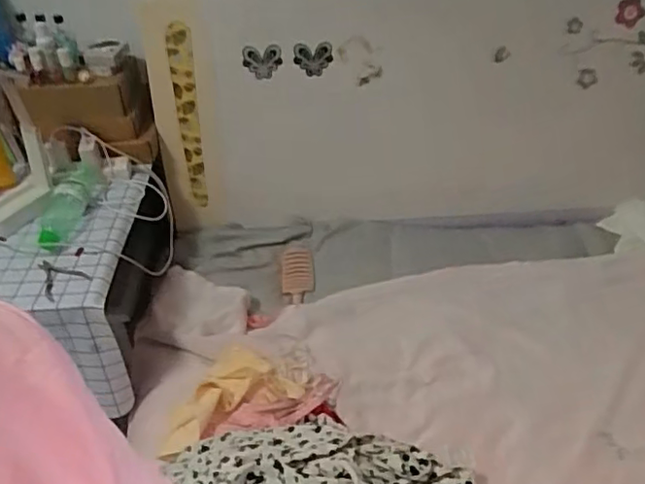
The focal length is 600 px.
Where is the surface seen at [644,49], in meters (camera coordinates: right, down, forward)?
(0.651, -0.390, 1.198)

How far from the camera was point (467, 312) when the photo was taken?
115.9 cm

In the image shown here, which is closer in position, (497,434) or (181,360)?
(497,434)

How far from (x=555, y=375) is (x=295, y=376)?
46.9cm

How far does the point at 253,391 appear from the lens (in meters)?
1.058

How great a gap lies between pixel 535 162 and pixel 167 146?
2.941 ft

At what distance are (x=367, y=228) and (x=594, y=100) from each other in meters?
0.570

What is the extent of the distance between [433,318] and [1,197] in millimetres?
843

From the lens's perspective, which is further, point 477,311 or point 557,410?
point 477,311

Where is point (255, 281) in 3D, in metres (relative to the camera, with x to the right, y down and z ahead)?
(-0.147, 0.087, 1.322)

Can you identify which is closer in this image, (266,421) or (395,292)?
(266,421)

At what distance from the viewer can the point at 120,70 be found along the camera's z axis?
47.53 inches

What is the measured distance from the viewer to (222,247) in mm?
1345

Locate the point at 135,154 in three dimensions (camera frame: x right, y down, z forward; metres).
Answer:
(-0.368, -0.173, 1.179)

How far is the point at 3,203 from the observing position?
1.096m

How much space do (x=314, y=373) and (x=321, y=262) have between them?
0.980ft

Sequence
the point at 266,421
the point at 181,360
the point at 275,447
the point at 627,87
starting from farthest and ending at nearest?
the point at 627,87
the point at 181,360
the point at 266,421
the point at 275,447

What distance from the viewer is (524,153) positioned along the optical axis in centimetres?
147.5

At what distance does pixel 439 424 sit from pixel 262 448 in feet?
1.056

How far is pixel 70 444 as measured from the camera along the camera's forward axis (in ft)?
0.776

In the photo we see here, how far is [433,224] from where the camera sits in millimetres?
1411

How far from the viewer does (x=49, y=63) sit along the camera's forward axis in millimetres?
1129

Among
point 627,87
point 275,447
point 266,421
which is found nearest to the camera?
point 275,447
